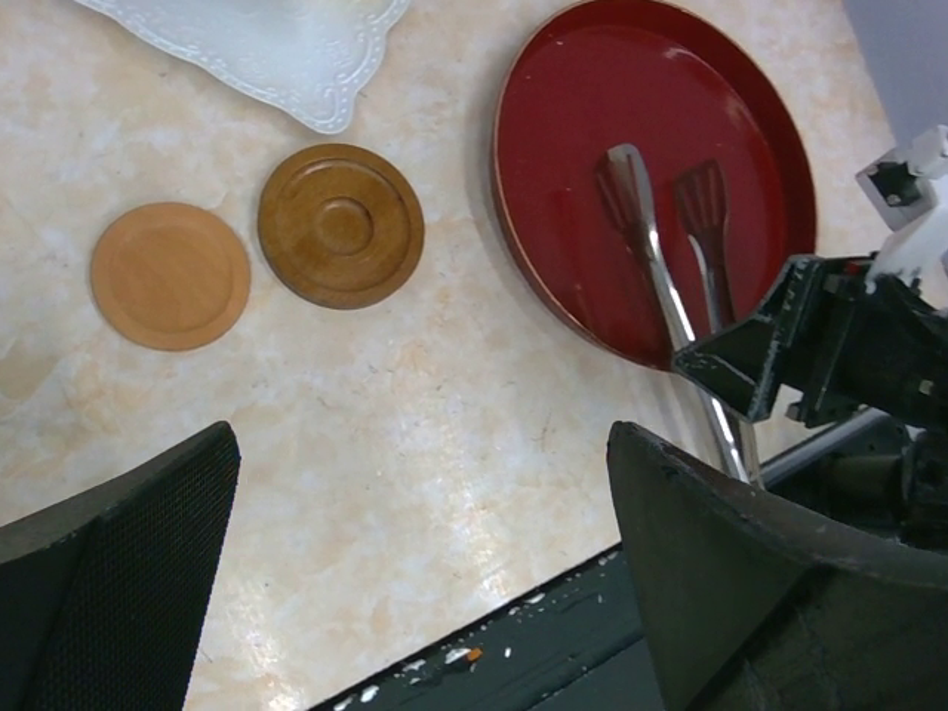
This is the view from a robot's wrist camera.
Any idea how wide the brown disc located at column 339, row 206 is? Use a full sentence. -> The real width of the brown disc located at column 339, row 206 is roughly 10.8 cm.
